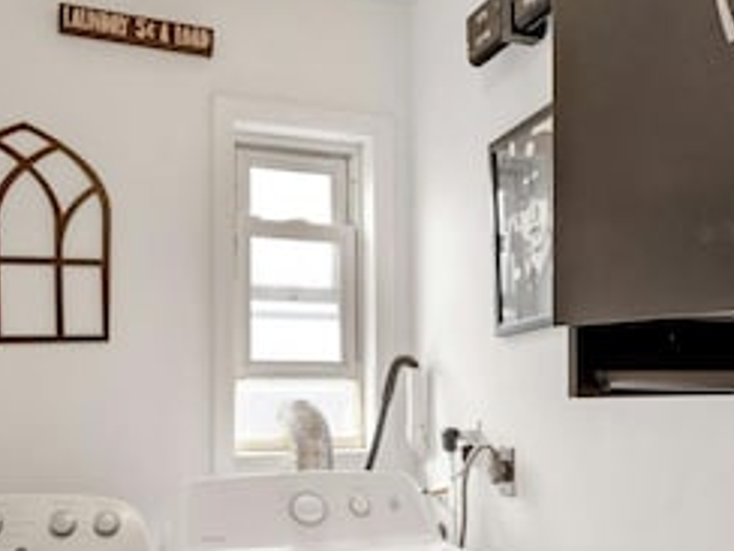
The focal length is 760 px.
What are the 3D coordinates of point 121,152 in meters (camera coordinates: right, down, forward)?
(-0.71, -0.33, 2.32)

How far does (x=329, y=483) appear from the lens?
187 cm

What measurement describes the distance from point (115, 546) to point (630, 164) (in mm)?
1477

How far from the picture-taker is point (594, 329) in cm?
110

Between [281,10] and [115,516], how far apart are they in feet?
5.35

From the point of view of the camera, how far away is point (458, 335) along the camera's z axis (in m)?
2.22

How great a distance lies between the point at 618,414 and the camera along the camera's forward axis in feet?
5.14

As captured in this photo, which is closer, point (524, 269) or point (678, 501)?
point (678, 501)

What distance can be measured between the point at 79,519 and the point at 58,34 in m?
1.37

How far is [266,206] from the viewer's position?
255 cm

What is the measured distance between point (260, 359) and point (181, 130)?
0.72 meters

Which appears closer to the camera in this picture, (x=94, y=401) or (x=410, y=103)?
(x=94, y=401)

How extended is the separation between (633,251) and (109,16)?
6.20 ft

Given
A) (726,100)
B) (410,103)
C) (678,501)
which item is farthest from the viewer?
(410,103)

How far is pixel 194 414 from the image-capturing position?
88.1 inches

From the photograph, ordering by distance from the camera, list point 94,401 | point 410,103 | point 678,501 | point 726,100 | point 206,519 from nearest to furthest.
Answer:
point 726,100, point 678,501, point 206,519, point 94,401, point 410,103

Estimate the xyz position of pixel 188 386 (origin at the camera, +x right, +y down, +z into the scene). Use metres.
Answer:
(-0.54, 0.35, 2.25)

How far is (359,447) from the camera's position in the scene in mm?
2466

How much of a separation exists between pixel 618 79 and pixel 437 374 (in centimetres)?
143

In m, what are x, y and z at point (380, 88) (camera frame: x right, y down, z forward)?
(0.04, -0.58, 2.64)

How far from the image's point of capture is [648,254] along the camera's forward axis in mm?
919

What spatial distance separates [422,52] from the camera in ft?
8.58
